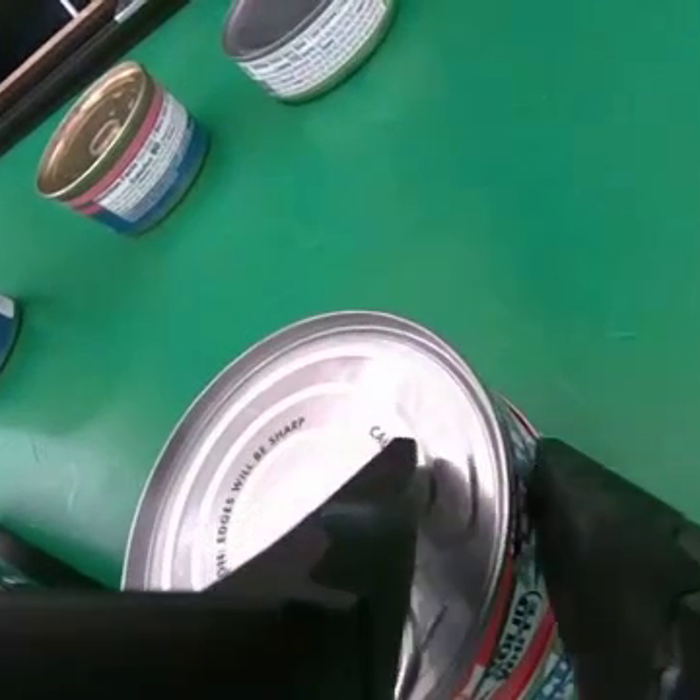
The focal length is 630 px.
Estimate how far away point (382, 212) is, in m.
0.241
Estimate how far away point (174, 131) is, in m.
0.320
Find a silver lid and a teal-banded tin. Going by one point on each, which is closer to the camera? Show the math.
Silver lid: at (350, 382), depth ≈ 12.4 cm
Teal-banded tin: at (127, 148), depth ≈ 30.3 cm
Comparison: 12.4 < 30.3
Answer: silver lid
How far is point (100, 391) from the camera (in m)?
0.296
